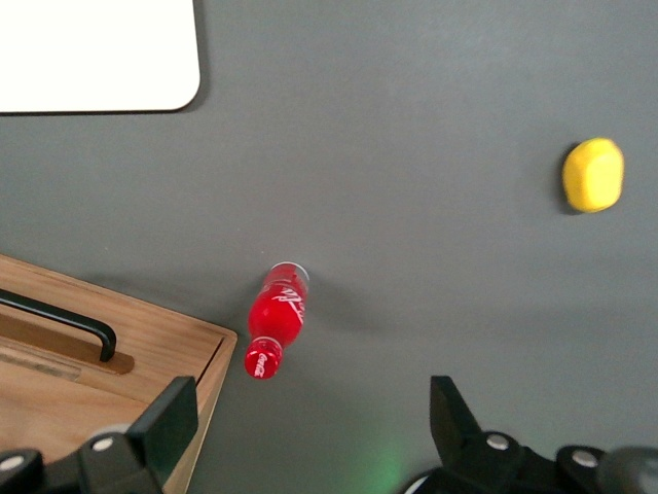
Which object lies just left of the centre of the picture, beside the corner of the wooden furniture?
It is a small red bottle with white lettering.

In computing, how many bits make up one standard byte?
One standard byte is made up of eight bits.

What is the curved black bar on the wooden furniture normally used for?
Pulling it open.

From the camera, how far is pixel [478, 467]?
Approximately 3.4 inches.

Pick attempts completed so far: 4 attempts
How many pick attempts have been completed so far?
So far, 4 attempts have been completed.

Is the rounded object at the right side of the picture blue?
No, it isn't.

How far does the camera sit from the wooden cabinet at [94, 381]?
Close to 13.3 inches.

